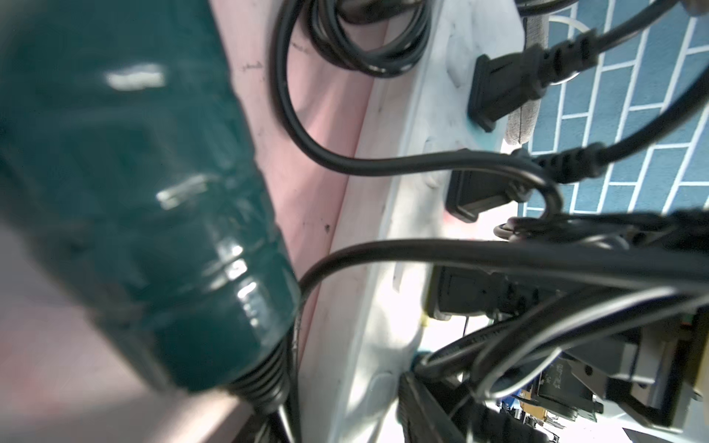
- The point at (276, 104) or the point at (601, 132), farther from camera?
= point at (601, 132)
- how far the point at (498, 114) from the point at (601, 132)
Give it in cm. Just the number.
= 54.0
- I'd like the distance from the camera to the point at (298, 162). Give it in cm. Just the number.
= 7.9
